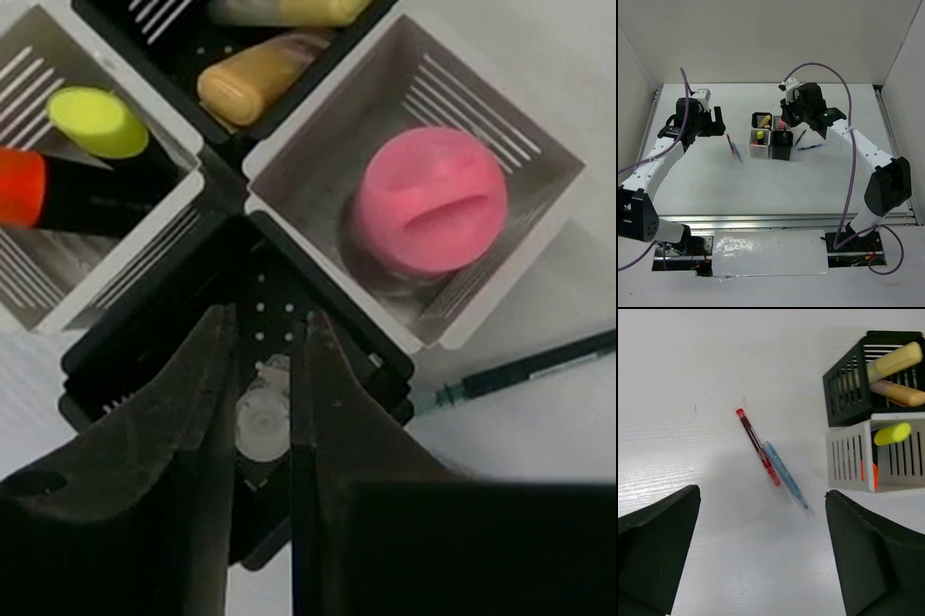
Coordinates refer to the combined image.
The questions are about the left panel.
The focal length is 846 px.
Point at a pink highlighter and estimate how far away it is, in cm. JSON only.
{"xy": [430, 200], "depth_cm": 22.7}
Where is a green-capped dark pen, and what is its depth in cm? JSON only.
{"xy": [541, 364], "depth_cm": 34.9}
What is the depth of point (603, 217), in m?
0.36
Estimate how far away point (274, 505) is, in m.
0.26
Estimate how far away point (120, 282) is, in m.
0.26
